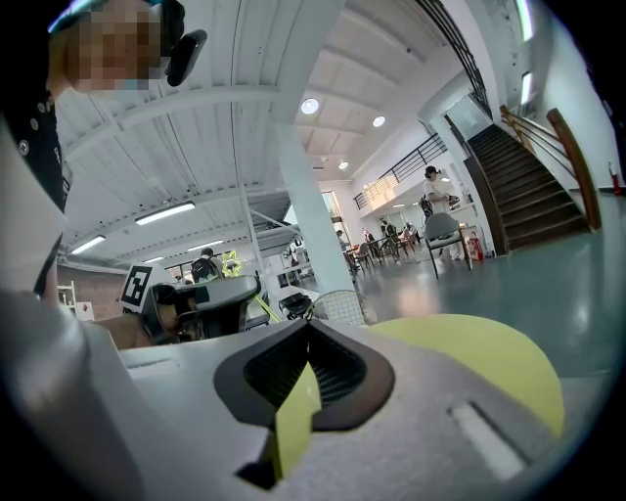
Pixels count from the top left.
What is the distance between the camera and the surface at (x=262, y=118)? (Unit: meters) Close to 1.47 m.
What distance separates the surface at (x=262, y=118) from the surface at (x=352, y=203)? (Unit: meters) About 6.39 m, straight-line.
Checking: how far is the surface at (x=352, y=203) from my camera right now? (Unit: meters) Close to 7.20 m.
From the camera, how far is the surface at (x=410, y=138)? (Unit: meters) Roughly 4.53 m from the viewpoint.
Answer this for the image: the surface at (x=352, y=163) closer to the camera than the surface at (x=349, y=118)? (Y/N) N
What distance is the surface at (x=246, y=114) from the camera at? (Unit: meters) Maybe 1.33 m.
